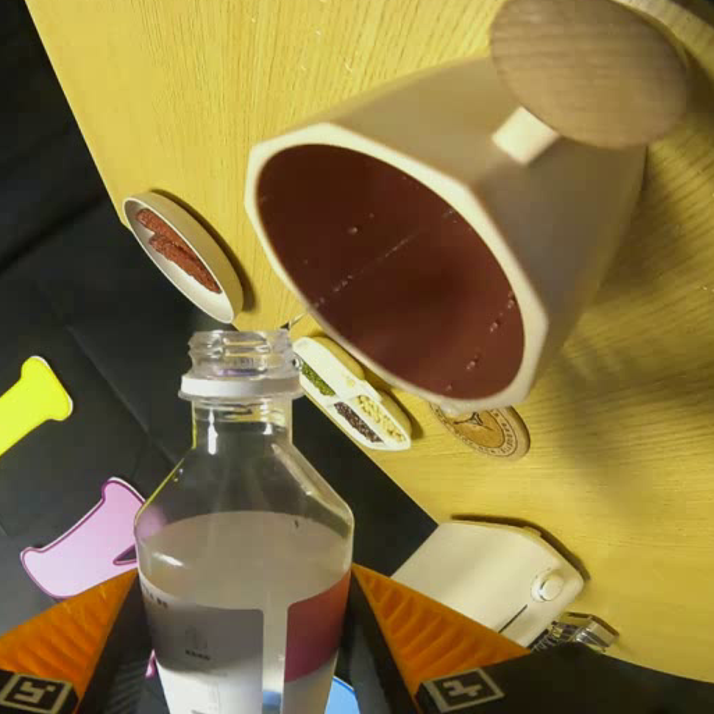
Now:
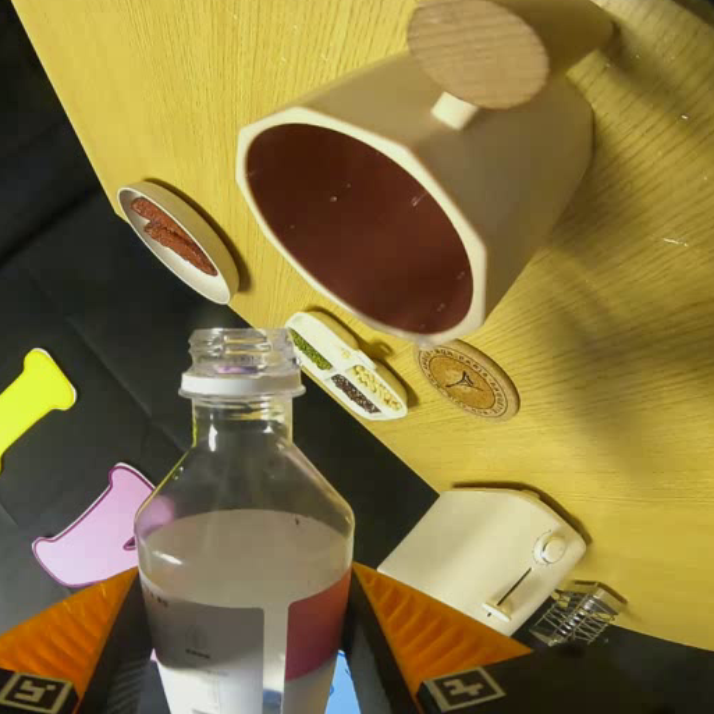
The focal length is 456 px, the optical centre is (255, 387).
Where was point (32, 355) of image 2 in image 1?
[30, 363]
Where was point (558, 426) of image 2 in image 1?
[567, 469]
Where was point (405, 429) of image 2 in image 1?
[407, 460]
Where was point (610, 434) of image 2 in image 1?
[619, 480]
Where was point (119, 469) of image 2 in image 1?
[111, 484]
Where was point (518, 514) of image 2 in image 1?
[518, 550]
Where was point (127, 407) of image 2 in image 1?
[124, 421]
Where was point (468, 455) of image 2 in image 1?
[470, 489]
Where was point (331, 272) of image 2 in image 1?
[346, 313]
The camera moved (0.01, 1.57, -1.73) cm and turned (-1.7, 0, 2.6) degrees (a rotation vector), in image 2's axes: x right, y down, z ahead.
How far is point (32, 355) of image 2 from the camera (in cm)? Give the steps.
Match in image 1: (30, 363)
Lens distortion: too large to triangulate
Depth ≈ 86.3 cm
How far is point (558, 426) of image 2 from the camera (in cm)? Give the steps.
Match in image 1: (567, 469)
Lens distortion: too large to triangulate
Depth ≈ 29.5 cm
